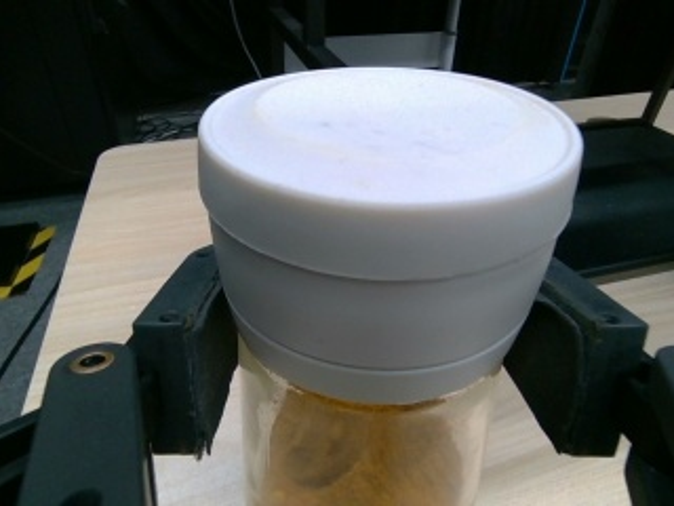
If I'm looking through this camera, how far away is the spot at [542, 407]? Answer in inches. A rough figure will do. Leave out the unit.
3

What's the range from the camera to the jar @ [388, 277]? Answer in inches. A rough figure will do. Leave out the unit.
2

For this photo, is the spot at [186, 462] or the spot at [89, 133] closer to the camera?
spot at [186, 462]

Find the distance between the jar @ [388, 277] and the spot at [32, 45]. Answer in inches. A rough figure will do. Leave out the unit.
64

For my depth test, please say which of the spot at [32, 45] and the spot at [175, 422] is the farther object.
spot at [32, 45]

Now find how far the spot at [89, 133] is from the spot at [169, 346]. Answer in inches. A rough figure will do. Leave out the unit.
65

What's the range from the camera to the spot at [152, 365]? Answer in inches. A rough figure will do. Leave out the unit.
3

Depth estimate for the spot at [169, 346], please. Answer in inches. A rough figure will do. Leave out the unit.
3

